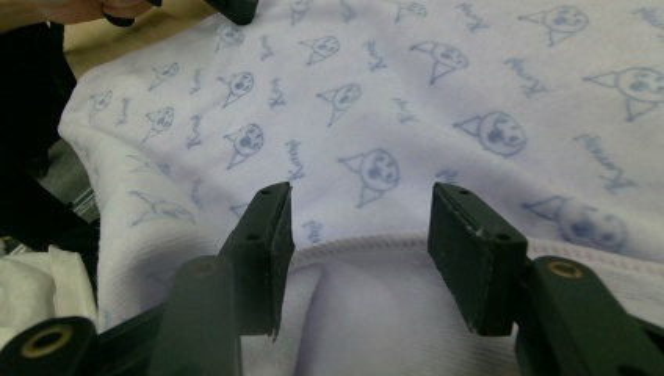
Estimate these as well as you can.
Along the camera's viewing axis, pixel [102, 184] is 164 millimetres out.
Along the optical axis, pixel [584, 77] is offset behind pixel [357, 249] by 29 millimetres.
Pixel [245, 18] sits 251 millimetres from the camera.
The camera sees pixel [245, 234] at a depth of 76 millimetres.
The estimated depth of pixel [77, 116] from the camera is 256 millimetres.
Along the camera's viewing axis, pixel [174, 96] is 244 millimetres out.
